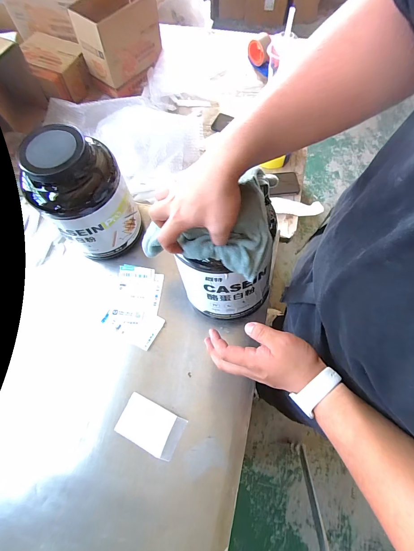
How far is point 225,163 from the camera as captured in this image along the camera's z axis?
303 millimetres

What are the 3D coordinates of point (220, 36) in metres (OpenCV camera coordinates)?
(0.053, -0.967, 1.119)

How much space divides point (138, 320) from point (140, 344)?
55 millimetres

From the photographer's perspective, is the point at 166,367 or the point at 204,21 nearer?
the point at 166,367

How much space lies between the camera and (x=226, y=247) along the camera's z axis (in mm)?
387

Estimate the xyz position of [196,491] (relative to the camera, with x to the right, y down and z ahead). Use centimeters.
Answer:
(-2.0, 40.3, 51.4)

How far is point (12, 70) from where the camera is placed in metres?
0.817

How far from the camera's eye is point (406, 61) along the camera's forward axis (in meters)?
0.250

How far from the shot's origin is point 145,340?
1.973 ft

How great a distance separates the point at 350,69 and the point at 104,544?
764mm

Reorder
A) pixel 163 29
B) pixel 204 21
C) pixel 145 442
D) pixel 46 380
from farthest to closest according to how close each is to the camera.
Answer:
pixel 204 21 > pixel 163 29 > pixel 46 380 > pixel 145 442

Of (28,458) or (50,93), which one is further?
(50,93)

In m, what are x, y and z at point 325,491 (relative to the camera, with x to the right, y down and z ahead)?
(0.510, 0.932, 1.189)

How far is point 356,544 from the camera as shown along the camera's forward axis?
1.136 meters

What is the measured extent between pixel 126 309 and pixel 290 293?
0.370 meters

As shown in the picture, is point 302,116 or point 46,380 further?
point 46,380

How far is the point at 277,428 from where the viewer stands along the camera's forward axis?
1231mm

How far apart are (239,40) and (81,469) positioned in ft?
4.837

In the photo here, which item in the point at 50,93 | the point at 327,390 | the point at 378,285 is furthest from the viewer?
the point at 50,93

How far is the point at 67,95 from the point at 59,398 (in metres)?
0.948

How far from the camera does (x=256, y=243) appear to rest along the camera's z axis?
0.382 m

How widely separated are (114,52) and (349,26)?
0.881 metres

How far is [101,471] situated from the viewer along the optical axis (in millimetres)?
517
